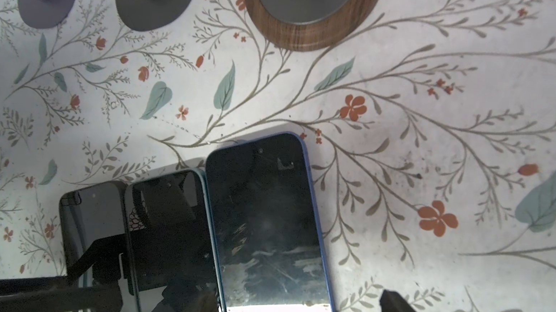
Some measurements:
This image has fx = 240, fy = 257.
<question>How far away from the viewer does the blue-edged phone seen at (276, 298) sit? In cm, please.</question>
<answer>15.1cm</answer>
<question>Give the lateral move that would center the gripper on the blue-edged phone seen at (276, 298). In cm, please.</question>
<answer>Left 1.5cm</answer>
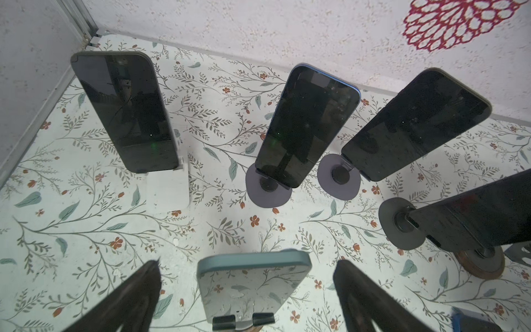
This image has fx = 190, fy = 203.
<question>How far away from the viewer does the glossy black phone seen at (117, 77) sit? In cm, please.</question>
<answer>18.7cm</answer>
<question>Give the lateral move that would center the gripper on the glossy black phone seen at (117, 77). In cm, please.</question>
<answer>Left 13.6cm</answer>
